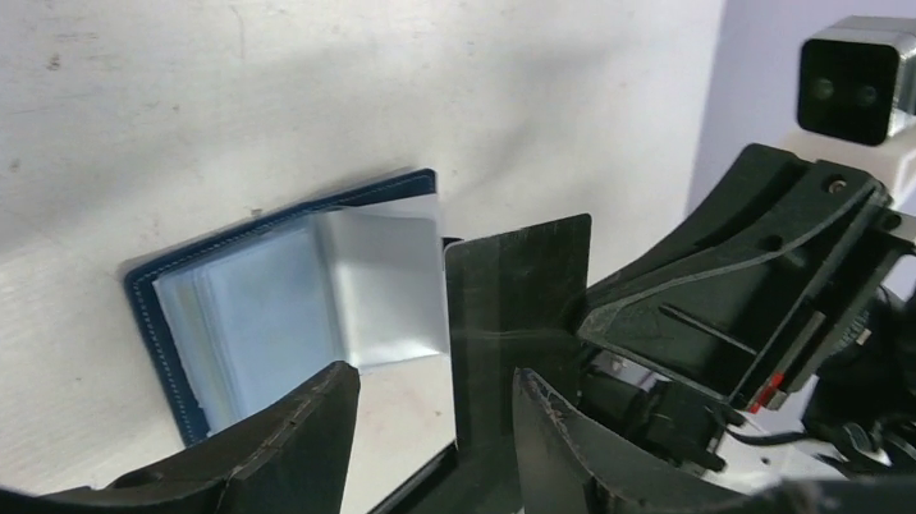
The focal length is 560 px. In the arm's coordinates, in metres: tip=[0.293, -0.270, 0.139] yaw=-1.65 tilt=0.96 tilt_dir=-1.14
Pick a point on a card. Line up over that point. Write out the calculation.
Card: pixel (518, 308)
Where the gripper would land: (209, 271)
Offset right in the image ≈ 0.051 m
Offset up in the image ≈ -0.001 m
Image right, in the arm's axes = (cos(yaw), sin(yaw)) = (cos(-1.65), sin(-1.65)) = (-0.079, -0.997)
Image up, in the arm's axes = (-sin(yaw), cos(yaw)) = (0.997, -0.079)
Move = offset right · image right + offset up · image up = 0.051 · (-0.079, -0.997) + (-0.001) · (0.997, -0.079) = (-0.005, -0.051) m
New position = tip + move = (0.293, -0.270) + (-0.005, -0.051) = (0.288, -0.321) m
Length of the move = √((-0.005)² + (-0.051)²) = 0.051 m
Already lined up (within 0.02 m)? 0.051 ≥ 0.02, so no
